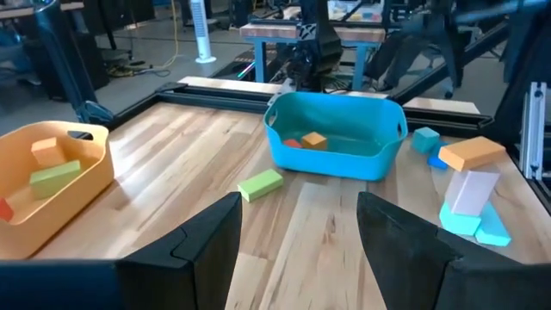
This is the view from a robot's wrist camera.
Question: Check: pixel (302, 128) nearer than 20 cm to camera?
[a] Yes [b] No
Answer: [b]

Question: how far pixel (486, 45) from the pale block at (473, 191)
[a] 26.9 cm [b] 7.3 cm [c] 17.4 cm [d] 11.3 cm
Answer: [a]

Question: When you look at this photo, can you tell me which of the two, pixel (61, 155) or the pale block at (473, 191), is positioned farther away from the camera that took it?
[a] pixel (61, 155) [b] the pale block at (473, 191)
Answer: [a]

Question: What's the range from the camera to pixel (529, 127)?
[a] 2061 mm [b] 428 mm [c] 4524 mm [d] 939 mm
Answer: [b]

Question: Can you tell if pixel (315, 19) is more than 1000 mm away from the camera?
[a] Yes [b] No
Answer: [b]

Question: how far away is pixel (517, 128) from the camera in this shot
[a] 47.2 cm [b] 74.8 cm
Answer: [a]

